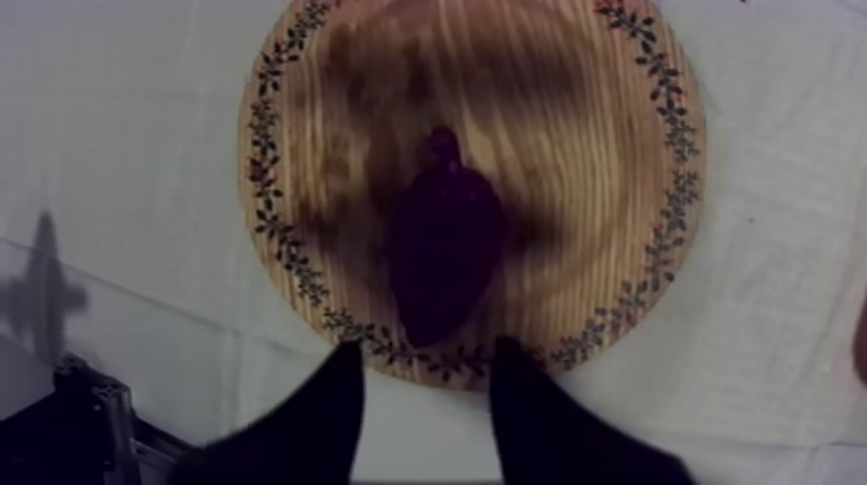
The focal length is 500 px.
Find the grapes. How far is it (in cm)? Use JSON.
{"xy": [445, 252], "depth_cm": 27.0}
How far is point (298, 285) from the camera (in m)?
0.330
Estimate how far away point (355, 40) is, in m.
0.303
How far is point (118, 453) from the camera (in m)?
0.373
